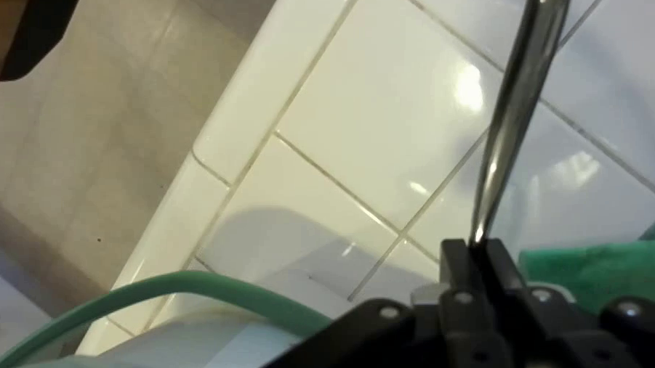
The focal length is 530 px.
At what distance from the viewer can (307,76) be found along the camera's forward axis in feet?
1.071

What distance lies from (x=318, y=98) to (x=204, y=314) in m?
0.141

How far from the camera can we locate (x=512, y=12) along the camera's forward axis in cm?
27.8

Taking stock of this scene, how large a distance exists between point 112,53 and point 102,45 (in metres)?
0.036

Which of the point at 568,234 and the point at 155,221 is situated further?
the point at 155,221

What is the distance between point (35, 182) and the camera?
1732 mm

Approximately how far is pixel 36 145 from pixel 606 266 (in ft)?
5.710

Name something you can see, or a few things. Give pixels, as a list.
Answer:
- silver spoon (519, 91)

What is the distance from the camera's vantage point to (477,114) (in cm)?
29.7

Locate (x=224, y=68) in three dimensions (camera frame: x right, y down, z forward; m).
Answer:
(-0.261, -0.296, 1.419)

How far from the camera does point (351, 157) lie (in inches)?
12.98

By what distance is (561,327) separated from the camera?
0.352ft

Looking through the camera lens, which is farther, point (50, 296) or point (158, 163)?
point (50, 296)

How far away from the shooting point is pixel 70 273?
1.798m

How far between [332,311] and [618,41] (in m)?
0.237

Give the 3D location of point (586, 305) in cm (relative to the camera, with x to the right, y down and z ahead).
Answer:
(15.2, 7.1, 29.6)

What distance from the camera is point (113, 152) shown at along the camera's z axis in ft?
5.260

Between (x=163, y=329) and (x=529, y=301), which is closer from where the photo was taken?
(x=529, y=301)
